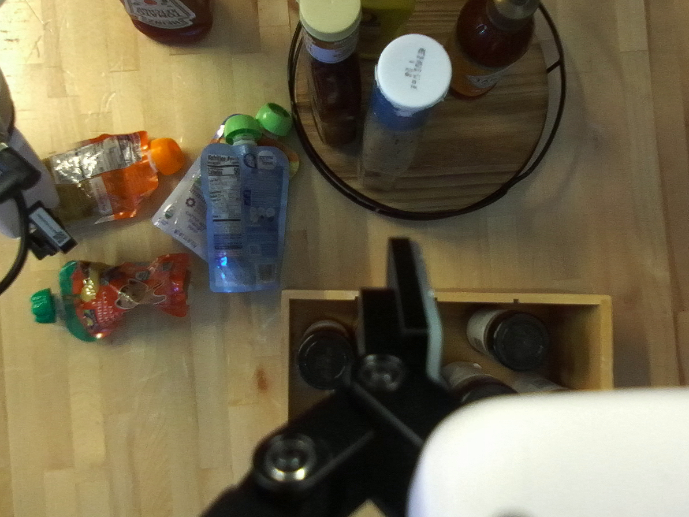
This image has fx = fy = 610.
As the crow flies, the wooden box @ (592, 300) to the spot at pixel (249, 194) is 29 cm.
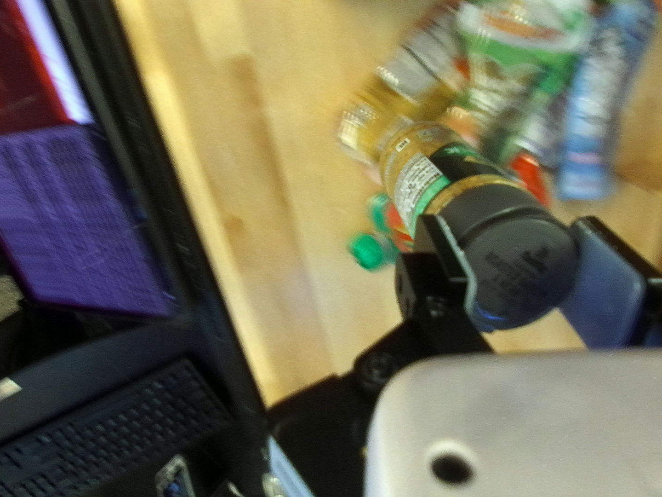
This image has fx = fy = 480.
As the crow flies, the monitor @ (59, 211) to the spice jar @ (436, 176) is 32 cm.
